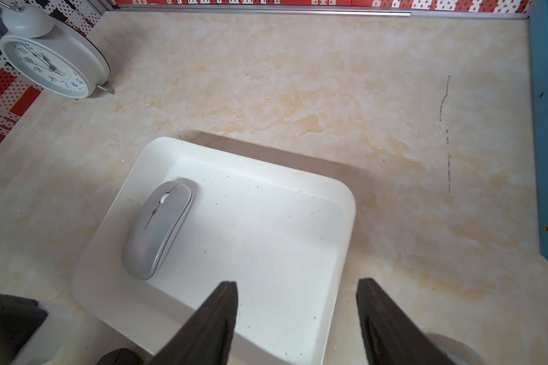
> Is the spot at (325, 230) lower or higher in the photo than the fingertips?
Higher.
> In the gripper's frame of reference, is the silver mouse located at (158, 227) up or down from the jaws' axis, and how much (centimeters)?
Down: 6.4 centimeters.
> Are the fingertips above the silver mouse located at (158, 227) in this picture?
No.
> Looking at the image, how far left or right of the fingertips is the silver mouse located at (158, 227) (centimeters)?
Left: 15.8 centimeters.
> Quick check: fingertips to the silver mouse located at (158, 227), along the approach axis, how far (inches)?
About 5.0 inches.
